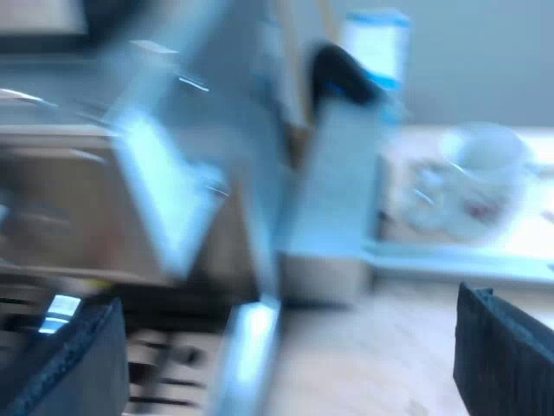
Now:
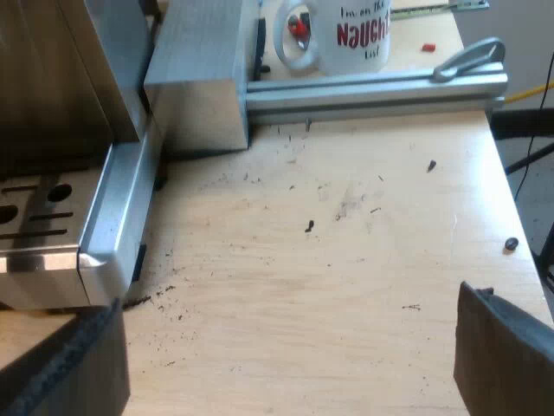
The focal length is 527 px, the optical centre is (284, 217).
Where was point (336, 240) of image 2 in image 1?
out of view
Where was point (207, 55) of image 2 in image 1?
[342, 226]
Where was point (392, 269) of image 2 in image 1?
out of view
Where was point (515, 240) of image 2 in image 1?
out of view
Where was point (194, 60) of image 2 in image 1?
[329, 231]
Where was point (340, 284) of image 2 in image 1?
out of view
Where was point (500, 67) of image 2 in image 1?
out of view
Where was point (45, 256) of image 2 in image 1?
out of view
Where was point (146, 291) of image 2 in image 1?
out of view
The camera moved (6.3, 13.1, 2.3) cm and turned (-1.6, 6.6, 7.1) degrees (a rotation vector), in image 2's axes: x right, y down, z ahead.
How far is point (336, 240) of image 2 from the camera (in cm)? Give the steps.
Match in image 1: out of view, so can't triangulate
Depth by eye ≈ 41.3 cm
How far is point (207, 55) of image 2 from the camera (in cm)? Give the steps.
Match in image 1: (342, 226)
Lens distortion: small
With the camera's turn undone = (342, 226) rotated by (1.6, -6.6, -7.1) degrees = (281, 208)
Shift in y = 208 − 55 = 153 px
Pixels from centre = 208 − 217 = -9 px
Depth = (focal length × move down − pixels from centre × move ahead) / shift = (527 × 13.1 − (-9) × 2.3) / 153 = (6903.7 − (-20.7)) / 153 = 6924.4 / 153 = 45.3 cm
